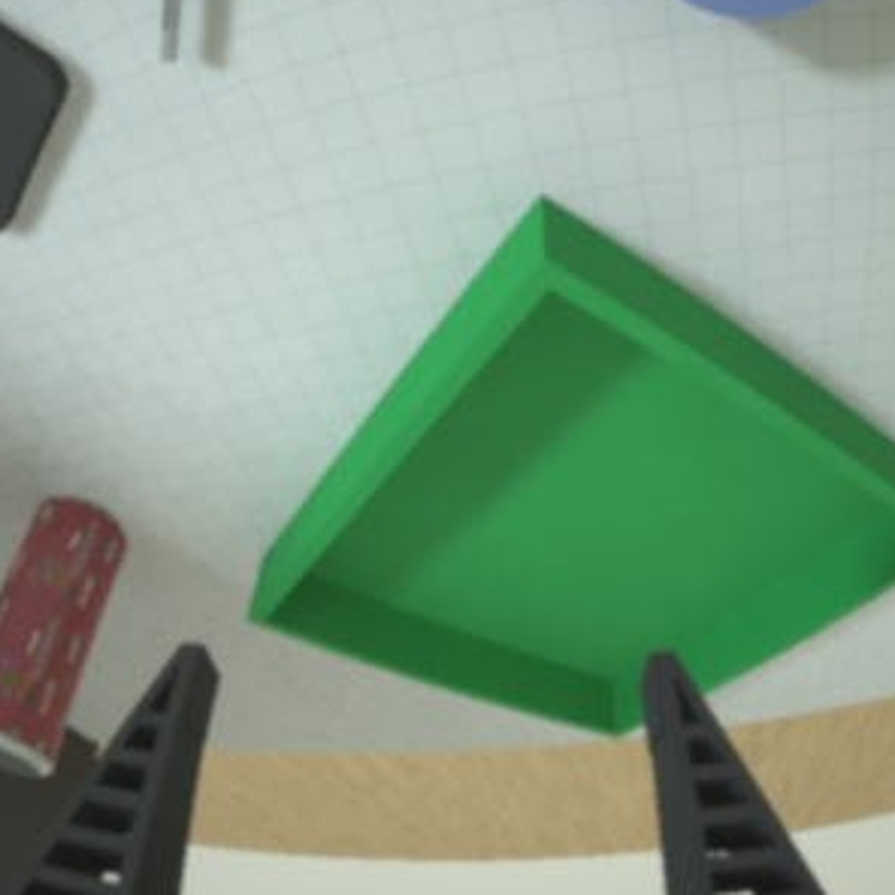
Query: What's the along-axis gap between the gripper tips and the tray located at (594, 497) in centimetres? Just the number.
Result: 15.4
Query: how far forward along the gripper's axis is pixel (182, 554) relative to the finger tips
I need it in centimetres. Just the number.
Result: 16.9
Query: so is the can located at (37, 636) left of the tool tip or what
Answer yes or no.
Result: yes
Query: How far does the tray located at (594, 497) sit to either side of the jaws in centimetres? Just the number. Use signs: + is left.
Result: -5.6
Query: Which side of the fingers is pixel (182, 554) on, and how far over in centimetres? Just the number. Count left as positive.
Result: 14.9
